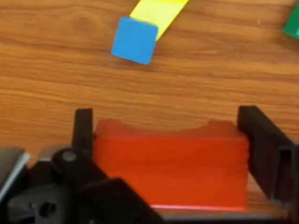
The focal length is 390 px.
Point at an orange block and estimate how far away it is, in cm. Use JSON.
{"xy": [172, 171], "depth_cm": 15.3}
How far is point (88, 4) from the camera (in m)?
0.33
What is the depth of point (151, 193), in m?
0.15
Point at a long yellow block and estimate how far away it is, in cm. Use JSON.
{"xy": [159, 7], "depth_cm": 30.8}
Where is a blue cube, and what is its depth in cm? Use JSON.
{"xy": [135, 39], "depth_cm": 28.4}
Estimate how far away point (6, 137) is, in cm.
36.3
